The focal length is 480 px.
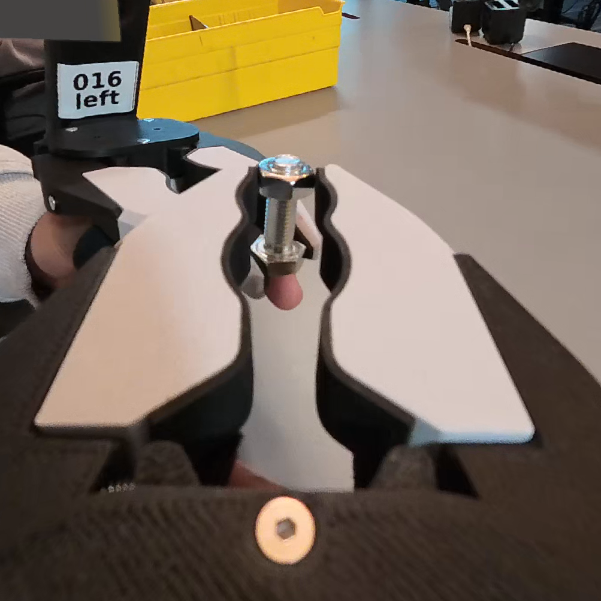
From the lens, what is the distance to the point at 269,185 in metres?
0.136

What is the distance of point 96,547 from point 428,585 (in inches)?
1.30

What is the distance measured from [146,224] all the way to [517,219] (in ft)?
1.032

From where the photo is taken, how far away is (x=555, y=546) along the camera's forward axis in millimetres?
61

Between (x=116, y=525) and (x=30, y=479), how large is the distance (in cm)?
1.5

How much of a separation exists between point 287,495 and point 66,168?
0.185 metres

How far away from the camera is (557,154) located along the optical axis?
1.341 ft

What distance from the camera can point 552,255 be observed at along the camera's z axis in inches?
12.44

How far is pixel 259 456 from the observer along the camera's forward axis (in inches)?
9.30

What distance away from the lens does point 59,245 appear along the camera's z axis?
0.257 m

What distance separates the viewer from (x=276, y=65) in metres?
0.522

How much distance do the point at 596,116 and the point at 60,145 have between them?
19.15 inches

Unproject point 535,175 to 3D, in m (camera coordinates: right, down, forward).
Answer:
(0.194, -0.107, 0.388)

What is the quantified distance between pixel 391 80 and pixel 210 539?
0.629 m

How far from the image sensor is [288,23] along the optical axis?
1.603 ft

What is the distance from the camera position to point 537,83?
531 millimetres

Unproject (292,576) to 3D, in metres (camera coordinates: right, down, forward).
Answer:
(-0.001, 0.026, 0.055)

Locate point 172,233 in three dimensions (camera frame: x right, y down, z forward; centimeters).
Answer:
(-2.7, -1.5, 9.9)
